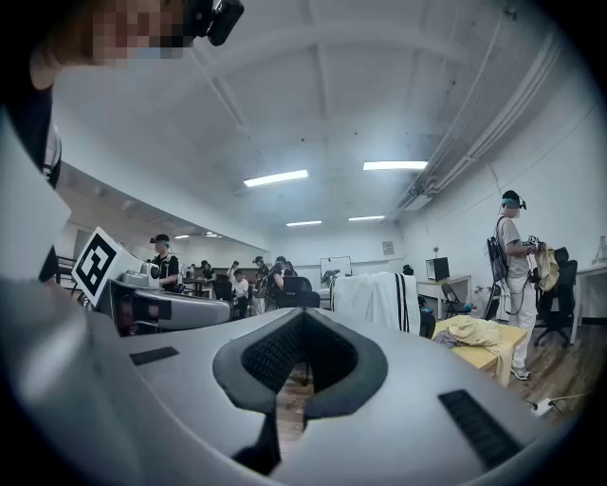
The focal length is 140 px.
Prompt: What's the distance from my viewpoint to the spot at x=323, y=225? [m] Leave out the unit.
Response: 6.09

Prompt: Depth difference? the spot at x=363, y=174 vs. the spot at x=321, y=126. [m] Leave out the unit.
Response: 1.16

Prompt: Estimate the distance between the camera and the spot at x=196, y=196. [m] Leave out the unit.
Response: 2.92

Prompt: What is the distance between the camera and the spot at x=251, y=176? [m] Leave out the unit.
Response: 3.66

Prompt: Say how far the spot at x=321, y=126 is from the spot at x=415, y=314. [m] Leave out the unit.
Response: 3.16

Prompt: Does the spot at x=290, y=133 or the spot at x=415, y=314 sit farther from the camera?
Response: spot at x=290, y=133

